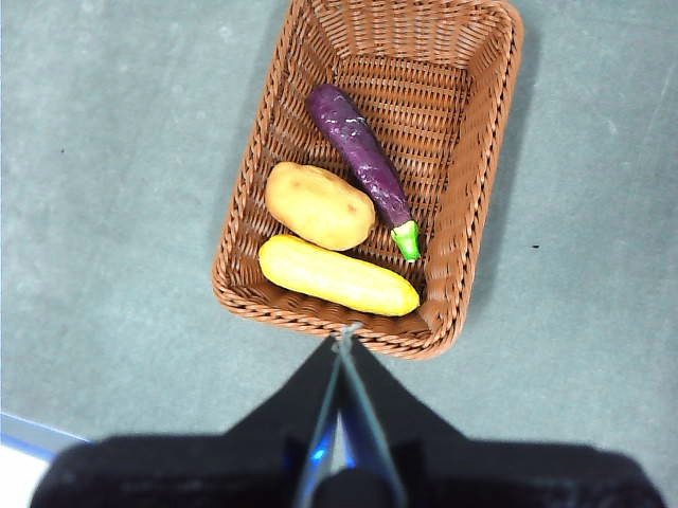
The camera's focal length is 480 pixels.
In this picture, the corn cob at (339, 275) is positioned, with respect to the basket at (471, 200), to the left.
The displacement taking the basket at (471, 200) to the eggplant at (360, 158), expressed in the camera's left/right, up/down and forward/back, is 3.2 inches to the left, 1.4 inches up and 1.0 inches forward.
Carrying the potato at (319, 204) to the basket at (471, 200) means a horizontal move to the right in the frame.
